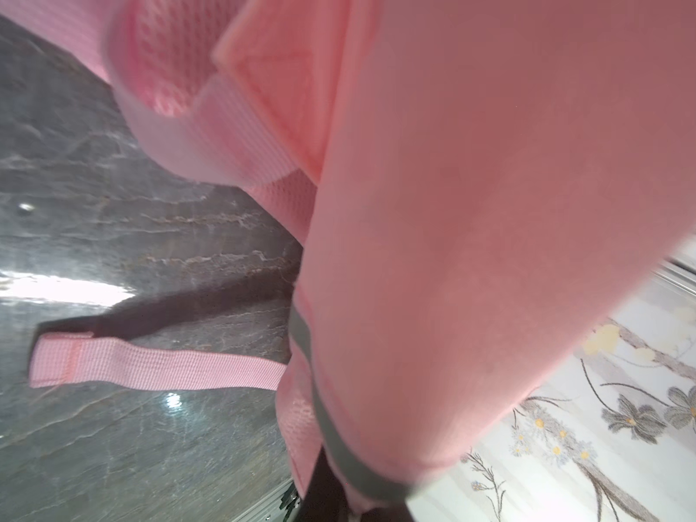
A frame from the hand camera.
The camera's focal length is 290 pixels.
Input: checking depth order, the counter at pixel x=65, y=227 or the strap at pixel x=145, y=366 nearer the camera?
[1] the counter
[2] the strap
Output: 1
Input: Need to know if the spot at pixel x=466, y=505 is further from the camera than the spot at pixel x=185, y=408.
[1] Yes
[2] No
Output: 1
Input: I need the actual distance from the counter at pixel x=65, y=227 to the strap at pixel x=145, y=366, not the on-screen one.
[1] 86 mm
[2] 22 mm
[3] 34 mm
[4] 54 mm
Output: 1
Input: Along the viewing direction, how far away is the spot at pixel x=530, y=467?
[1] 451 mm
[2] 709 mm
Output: 2
